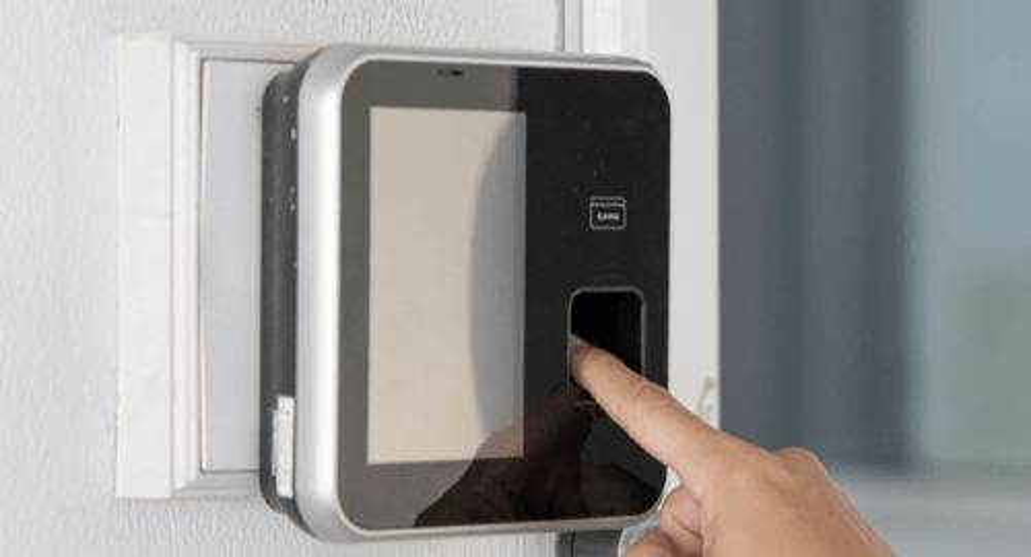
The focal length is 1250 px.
Q: What's the end-to-end length of the white wall plate?
A: about 132 mm
Q: Is the breadth of the black glossy panel smaller than 70 mm? Reply YES or NO.
A: NO
Q: How wide does the silver metal frame measure?
A: about 135 mm
Q: Quick check: width of the wall-mounted access control device?
A: about 138 mm
